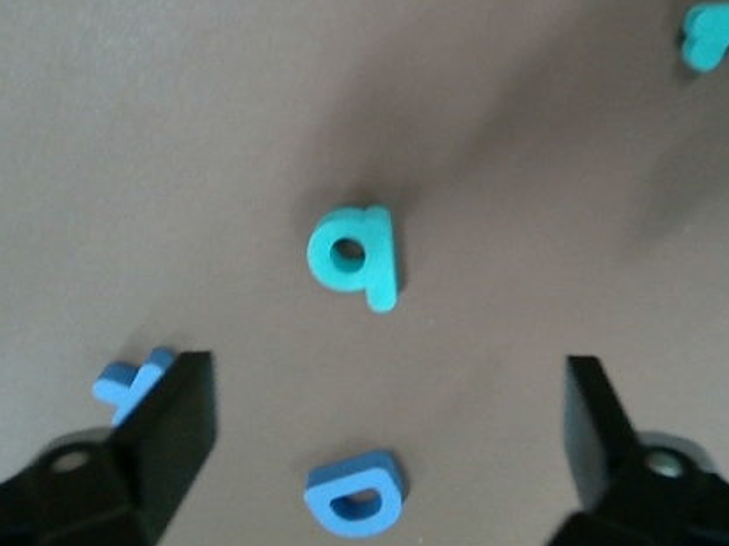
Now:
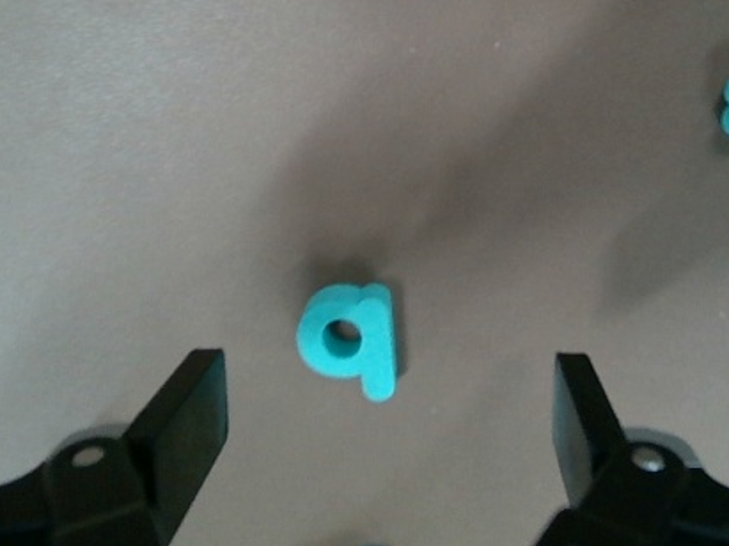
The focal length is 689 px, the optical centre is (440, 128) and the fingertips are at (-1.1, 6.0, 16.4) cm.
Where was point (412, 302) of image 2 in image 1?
[412, 223]
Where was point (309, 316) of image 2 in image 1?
[318, 235]
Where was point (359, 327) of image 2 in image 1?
[363, 245]
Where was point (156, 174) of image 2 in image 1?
[179, 112]
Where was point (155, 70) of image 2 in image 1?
[174, 17]
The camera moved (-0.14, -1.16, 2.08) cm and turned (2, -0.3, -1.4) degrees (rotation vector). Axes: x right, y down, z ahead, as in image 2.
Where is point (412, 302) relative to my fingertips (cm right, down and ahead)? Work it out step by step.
In image 1: (412, 223)
Lens distortion: small
Corrected for the turn = (412, 223) rotated by (-2, 0.3, 1.4) degrees = (413, 247)
Disparity in y = 247 - 302 = -55 px
Pixels from centre = 247 - 128 = 119 px
Depth = (focal length * move down - pixels from centre * move ahead) / disparity = (689 * (-1.16) - 119 * 2.08) / (-55) = (-799.24 - 247.52) / (-55) = -1046.76 / (-55) = 19.0 cm
Right of the camera = (x - centre x) * depth / focal length = (412 - 440) * 19.0 / 689 = -0.8 cm
Down from the camera = (y - centre y) * depth / focal length = (302 - 128) * 19.0 / 689 = 4.8 cm
From the fingertips = (right, down, depth) - fingertips = (-0.8, 4.8, 19.0) - (-1.1, 6.0, 16.4) = (0.3, -1.2, 2.6) cm
Between the fingers? no
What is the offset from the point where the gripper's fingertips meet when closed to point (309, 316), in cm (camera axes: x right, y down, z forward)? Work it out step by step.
In image 1: (318, 235)
Lens distortion: small
Corrected for the turn = (318, 235) rotated by (-2, 0.3, 1.4) degrees = (318, 257)
Disparity in y = 257 - 316 = -59 px
Pixels from centre = 257 - 128 = 129 px
Depth = (focal length * move down - pixels from centre * move ahead) / disparity = (689 * (-1.16) - 129 * 2.08) / (-59) = (-799.24 - 268.32) / (-59) = -1067.56 / (-59) = 18.1 cm
Right of the camera = (x - centre x) * depth / focal length = (309 - 440) * 18.1 / 689 = -3.4 cm
Down from the camera = (y - centre y) * depth / focal length = (316 - 128) * 18.1 / 689 = 4.9 cm
From the fingertips = (right, down, depth) - fingertips = (-3.4, 4.9, 18.1) - (-1.1, 6.0, 16.4) = (-2.3, -1.1, 1.7) cm
Between the fingers? no
